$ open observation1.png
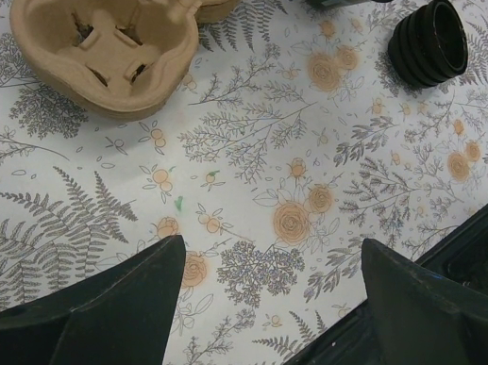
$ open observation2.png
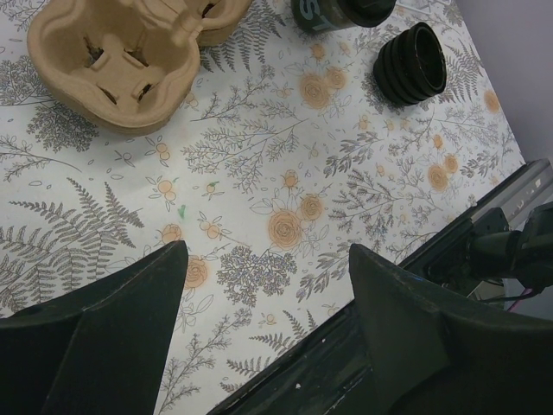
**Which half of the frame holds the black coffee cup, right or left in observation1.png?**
right

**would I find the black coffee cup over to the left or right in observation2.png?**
right

